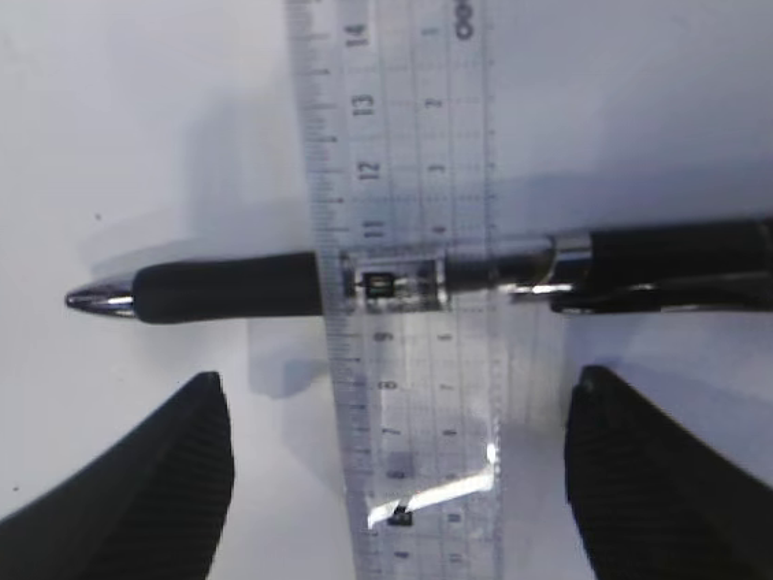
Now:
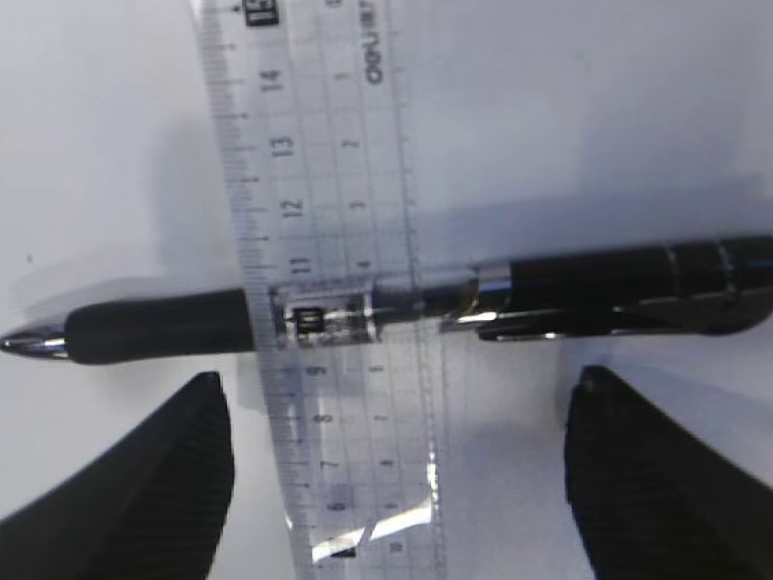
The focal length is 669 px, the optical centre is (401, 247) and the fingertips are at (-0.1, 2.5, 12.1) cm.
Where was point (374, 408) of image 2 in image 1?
[440, 377]
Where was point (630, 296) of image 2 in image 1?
[716, 270]
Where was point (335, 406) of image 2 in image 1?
[401, 374]
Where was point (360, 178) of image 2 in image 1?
[441, 140]
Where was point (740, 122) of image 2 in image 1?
out of view
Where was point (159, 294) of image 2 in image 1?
[226, 256]
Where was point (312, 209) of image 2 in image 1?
[389, 172]
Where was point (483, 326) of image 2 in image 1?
[558, 297]
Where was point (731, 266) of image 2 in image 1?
out of view
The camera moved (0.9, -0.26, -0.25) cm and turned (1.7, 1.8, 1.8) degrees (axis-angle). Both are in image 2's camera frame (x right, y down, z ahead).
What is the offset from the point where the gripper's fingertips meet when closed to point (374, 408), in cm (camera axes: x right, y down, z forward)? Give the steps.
In image 1: (440, 377)
Lens distortion: small
Corrected for the turn = (440, 377) rotated by (-1.7, -1.8, -1.8) degrees = (424, 397)
Disparity in x = 424 - 374 = 50 px
Pixels from centre = 424 - 401 = 23 px
Depth = (focal length × move right - pixels from centre × move ahead) / disparity = (669 × 0.9 - 23 × (-0.25)) / 50 = (602.1 - (-5.75)) / 50 = 607.85 / 50 = 12.2 cm
Right of the camera = (x - centre x) × depth / focal length = (374 - 401) × 12.2 / 669 = -0.5 cm
Down from the camera = (y - centre y) × depth / focal length = (408 - 247) × 12.2 / 669 = 2.9 cm
From the fingertips = (right, down, depth) - fingertips = (-0.5, 2.9, 12.2) - (-0.1, 2.5, 12.1) = (-0.4, 0.4, 0.1) cm
Is that point where the fingertips would close? yes
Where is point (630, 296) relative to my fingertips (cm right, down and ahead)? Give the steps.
In image 1: (716, 270)
Lens distortion: small
Corrected for the turn = (716, 270) rotated by (-1.7, -1.8, -1.8) degrees = (692, 280)
Disparity in x = 692 - 630 = 62 px
Pixels from centre = 692 - 401 = 291 px
Depth = (focal length × move right - pixels from centre × move ahead) / disparity = (669 × 0.9 - 291 × (-0.25)) / 62 = (602.1 - (-72.75)) / 62 = 674.85 / 62 = 10.9 cm
Right of the camera = (x - centre x) × depth / focal length = (630 - 401) × 10.9 / 669 = 3.7 cm
Down from the camera = (y - centre y) × depth / focal length = (296 - 247) × 10.9 / 669 = 0.8 cm
From the fingertips = (right, down, depth) - fingertips = (3.7, 0.8, 10.9) - (-0.1, 2.5, 12.1) = (3.8, -1.7, -1.2) cm
Is that point where the fingertips would close? no
